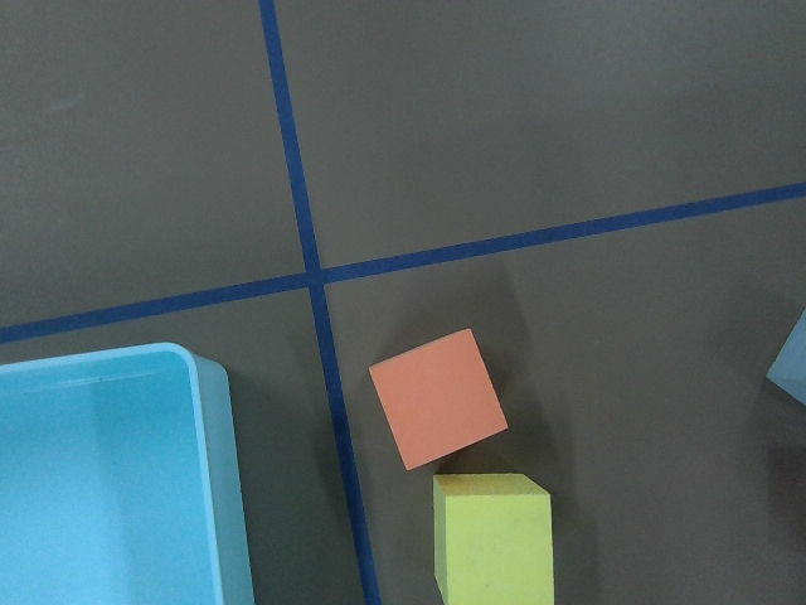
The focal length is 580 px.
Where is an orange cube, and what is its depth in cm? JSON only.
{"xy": [441, 403], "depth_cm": 33.1}
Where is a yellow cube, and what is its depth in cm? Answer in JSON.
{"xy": [494, 560], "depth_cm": 32.6}
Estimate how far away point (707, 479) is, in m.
0.397
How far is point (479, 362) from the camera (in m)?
0.334
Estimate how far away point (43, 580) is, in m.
0.363
